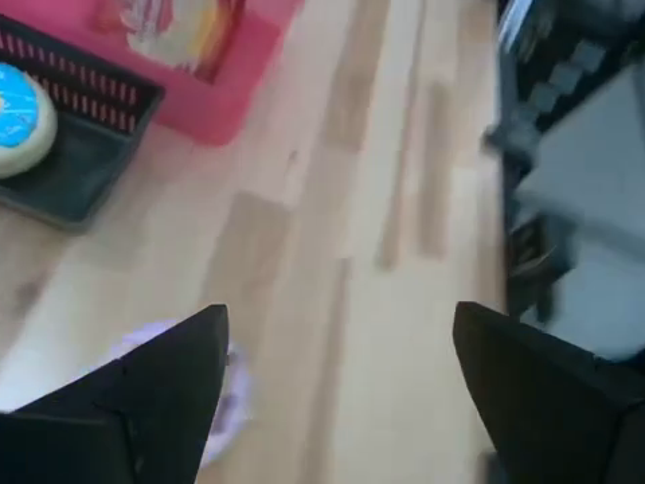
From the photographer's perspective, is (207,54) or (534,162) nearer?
(207,54)

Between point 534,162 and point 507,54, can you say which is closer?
point 534,162

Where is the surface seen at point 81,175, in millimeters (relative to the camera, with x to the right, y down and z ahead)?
(-167, -46, 294)

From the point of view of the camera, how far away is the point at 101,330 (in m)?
0.26

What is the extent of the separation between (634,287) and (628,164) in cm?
73.5

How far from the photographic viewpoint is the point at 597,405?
0.06 m

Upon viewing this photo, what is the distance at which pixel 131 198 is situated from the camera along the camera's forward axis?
300 mm

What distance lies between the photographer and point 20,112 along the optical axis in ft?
0.87

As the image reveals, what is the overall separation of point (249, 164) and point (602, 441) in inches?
12.30

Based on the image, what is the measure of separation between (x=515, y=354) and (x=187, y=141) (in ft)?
1.00

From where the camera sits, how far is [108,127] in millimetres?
314

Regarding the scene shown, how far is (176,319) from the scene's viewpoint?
0.27 meters

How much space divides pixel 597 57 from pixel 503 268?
0.46 metres

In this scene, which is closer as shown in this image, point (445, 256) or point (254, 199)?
point (254, 199)

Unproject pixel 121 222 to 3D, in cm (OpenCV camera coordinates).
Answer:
(-13.6, -1.3, 29.0)

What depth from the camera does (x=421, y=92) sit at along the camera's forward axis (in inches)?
17.93

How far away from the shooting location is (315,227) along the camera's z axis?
0.34 metres

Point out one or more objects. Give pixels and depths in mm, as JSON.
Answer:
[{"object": "purple doughnut", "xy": [235, 398], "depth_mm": 239}]
